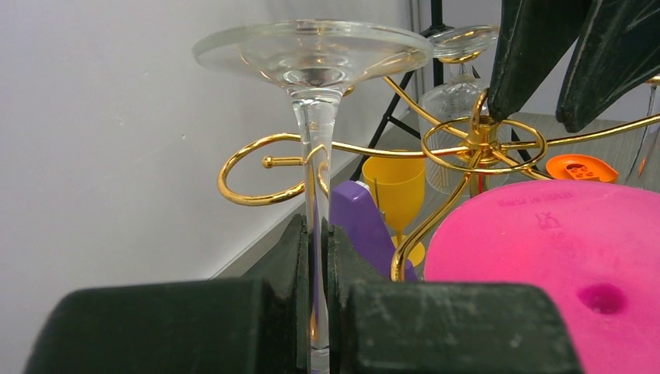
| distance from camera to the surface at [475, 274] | 3.0 inches |
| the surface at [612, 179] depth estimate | 22.1 inches |
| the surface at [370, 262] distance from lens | 15.4 inches |
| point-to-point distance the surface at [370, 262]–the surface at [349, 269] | 12.3 inches |
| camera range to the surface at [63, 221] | 16.5 inches |
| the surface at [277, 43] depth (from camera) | 3.8 inches |
